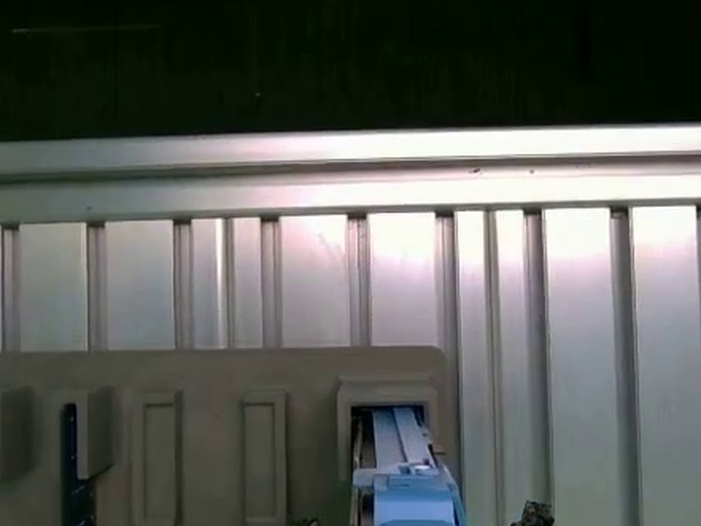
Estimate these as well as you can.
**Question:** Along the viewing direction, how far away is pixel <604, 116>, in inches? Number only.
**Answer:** 43.2

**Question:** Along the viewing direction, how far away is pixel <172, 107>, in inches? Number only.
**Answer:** 44.3

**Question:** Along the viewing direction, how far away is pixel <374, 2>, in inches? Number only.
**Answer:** 44.0

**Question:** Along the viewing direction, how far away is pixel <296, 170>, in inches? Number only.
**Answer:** 11.3

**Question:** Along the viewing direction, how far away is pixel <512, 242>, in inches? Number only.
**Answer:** 11.1

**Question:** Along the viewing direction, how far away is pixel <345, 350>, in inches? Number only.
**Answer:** 10.8

